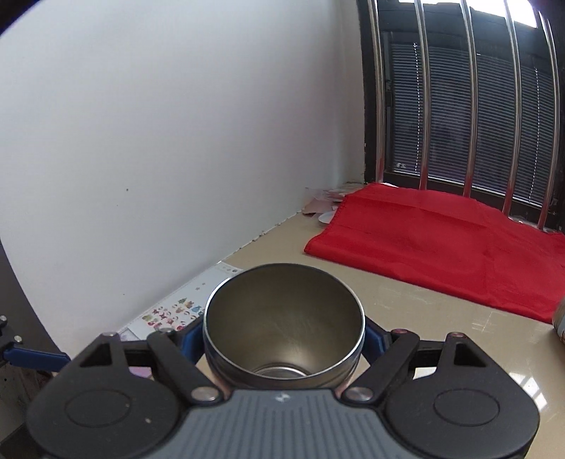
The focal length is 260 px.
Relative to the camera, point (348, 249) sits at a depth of 0.42 meters.
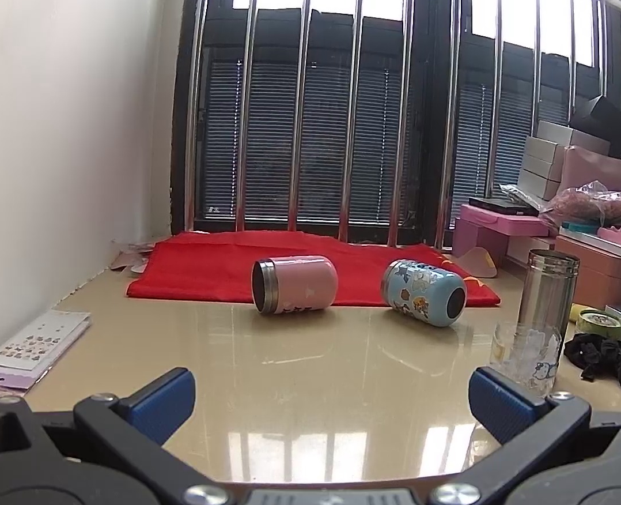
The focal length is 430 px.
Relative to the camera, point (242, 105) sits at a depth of 0.98 meters.
